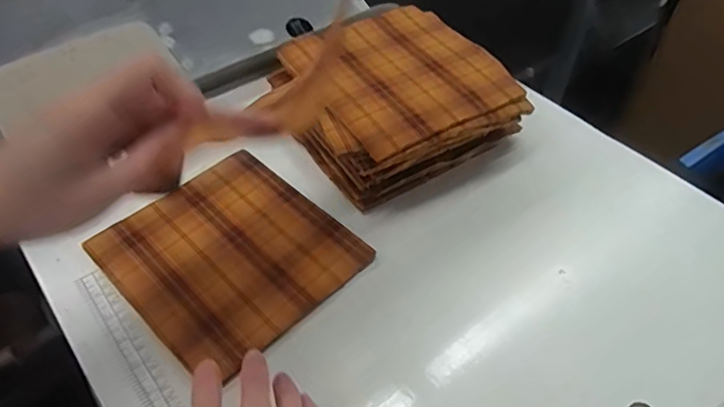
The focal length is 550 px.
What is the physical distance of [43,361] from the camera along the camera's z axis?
3.107 ft

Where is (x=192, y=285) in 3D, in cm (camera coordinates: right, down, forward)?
(-13.7, 6.6, 44.6)

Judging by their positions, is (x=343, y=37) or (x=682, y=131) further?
(x=682, y=131)

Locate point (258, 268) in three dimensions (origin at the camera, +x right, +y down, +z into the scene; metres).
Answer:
(-0.086, 0.054, 0.459)

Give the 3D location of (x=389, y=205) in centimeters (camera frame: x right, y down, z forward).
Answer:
(2.5, 0.2, 51.3)

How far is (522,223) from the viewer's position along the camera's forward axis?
50.4cm

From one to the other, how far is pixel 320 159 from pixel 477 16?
1.314 meters

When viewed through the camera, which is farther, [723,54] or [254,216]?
[723,54]

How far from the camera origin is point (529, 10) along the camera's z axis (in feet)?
5.305

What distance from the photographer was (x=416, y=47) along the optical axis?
567 millimetres

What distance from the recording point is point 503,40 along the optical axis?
1673 millimetres

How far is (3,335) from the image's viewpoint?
37.71 inches

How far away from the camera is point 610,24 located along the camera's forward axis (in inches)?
67.49

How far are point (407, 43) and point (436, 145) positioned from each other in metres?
0.136

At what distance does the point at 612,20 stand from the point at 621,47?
0.097 metres

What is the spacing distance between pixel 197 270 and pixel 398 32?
12.58 inches

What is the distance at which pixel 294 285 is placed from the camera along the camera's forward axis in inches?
17.62

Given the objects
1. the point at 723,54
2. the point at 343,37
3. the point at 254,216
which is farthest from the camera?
the point at 723,54

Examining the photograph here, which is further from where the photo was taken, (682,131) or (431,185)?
(682,131)

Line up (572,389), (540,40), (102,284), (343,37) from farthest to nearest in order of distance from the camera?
(540,40) → (343,37) → (102,284) → (572,389)

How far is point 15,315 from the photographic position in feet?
3.200

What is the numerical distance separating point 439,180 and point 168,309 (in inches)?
10.70

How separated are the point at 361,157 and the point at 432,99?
90 millimetres
